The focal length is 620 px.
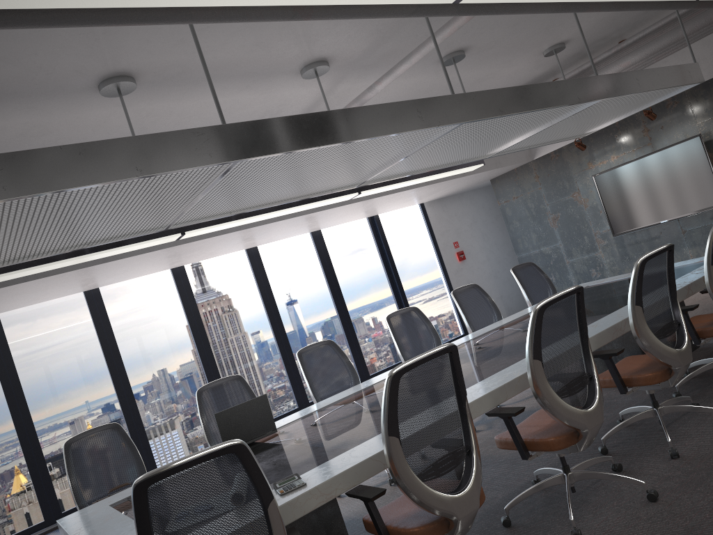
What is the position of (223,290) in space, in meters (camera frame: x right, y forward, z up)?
(-1.89, 8.78, -0.32)

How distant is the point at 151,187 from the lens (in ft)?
10.2

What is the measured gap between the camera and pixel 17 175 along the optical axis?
2518mm

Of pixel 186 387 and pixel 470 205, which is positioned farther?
pixel 470 205

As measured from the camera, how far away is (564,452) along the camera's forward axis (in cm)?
329

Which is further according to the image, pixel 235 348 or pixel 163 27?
pixel 235 348

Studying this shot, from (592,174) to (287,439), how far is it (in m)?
7.02

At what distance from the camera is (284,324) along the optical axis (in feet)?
30.1

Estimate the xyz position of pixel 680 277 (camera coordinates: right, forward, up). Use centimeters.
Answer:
(261, 497, -8)

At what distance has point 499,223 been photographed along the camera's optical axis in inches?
468

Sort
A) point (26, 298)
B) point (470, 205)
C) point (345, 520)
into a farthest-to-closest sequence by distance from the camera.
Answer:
point (470, 205) → point (26, 298) → point (345, 520)

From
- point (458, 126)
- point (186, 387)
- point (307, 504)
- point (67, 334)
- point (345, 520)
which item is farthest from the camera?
point (186, 387)

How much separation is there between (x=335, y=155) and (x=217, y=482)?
2.18 m

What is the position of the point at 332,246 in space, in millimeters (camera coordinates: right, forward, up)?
(-385, 9893, 329)

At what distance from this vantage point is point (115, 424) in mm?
4429

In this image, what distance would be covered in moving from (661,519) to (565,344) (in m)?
0.93

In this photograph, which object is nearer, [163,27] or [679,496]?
[679,496]

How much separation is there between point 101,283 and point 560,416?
600cm

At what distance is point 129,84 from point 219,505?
3076mm

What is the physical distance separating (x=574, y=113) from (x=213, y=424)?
385 cm

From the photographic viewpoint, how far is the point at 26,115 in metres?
4.24

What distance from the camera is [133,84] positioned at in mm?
4208

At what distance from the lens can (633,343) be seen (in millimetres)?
5145
